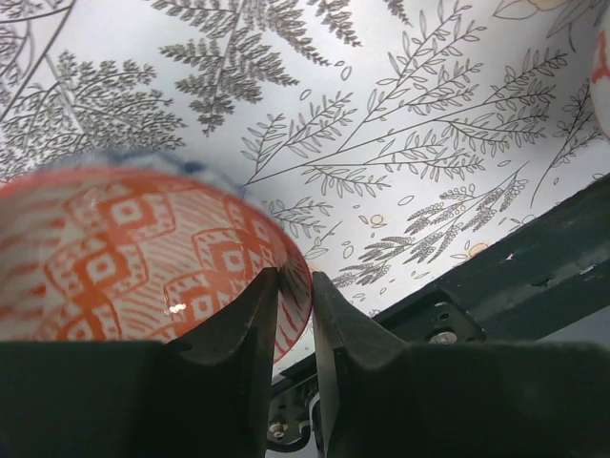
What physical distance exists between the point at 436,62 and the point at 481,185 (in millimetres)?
68

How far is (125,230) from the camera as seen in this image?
16.1 centimetres

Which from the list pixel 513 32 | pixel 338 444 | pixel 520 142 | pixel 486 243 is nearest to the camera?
pixel 338 444

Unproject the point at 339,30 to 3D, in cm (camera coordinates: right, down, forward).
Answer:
(1.5, -7.0, 12.8)

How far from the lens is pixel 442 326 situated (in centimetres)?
24.2

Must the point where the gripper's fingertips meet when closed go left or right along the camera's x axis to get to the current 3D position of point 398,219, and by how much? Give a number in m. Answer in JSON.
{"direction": "right", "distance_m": 0.052}

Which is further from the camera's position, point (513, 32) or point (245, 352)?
point (513, 32)

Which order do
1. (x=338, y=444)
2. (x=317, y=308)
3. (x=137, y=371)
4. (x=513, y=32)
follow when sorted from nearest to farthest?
(x=137, y=371), (x=338, y=444), (x=317, y=308), (x=513, y=32)

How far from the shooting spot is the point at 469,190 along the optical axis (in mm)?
179

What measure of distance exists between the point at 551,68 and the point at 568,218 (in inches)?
3.60

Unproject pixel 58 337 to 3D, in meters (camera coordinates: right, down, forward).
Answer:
(-0.110, 0.048, 0.170)

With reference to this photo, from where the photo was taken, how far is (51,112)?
0.134 meters

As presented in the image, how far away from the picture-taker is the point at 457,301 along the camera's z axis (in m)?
0.236

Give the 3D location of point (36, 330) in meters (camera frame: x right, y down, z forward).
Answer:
(-0.118, 0.044, 0.167)

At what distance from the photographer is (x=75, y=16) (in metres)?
0.117

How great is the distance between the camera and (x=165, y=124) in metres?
0.142

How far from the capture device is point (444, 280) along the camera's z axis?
222mm

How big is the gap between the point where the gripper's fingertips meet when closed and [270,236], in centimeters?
2.2

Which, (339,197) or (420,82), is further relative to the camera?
(339,197)

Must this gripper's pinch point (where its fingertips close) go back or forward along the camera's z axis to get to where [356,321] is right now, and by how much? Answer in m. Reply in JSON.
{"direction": "back", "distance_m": 0.057}

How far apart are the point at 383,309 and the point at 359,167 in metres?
0.104

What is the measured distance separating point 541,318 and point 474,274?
0.081 meters

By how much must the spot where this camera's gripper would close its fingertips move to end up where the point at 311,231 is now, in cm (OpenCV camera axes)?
(0.8, -1.9, 3.5)

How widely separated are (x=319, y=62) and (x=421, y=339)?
0.187 metres

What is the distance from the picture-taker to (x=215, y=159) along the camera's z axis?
0.504 ft

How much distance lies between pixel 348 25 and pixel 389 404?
127 mm

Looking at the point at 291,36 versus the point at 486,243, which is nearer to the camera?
the point at 291,36
